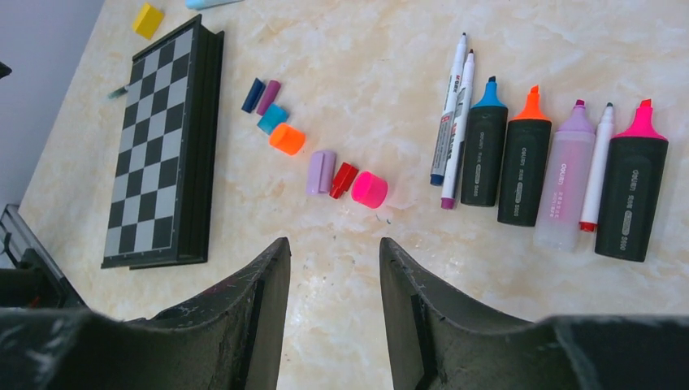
Input: Does point (472, 47) sit beyond the 0.5 meters mark from the camera? Reply YES or NO.
Output: NO
Input: If you measured from the camera, would point (202, 64) or point (588, 372) be closer?
Output: point (588, 372)
Input: Distance from camera: which is greater, point (423, 126) or point (229, 170)?
Output: point (229, 170)
Input: Who is nearer to the camera, point (279, 305) or point (416, 335)?
Output: point (416, 335)
Input: How far would I have to move to get from point (202, 64) to point (229, 170) in a straight line (m)? Number only.
Output: 0.15
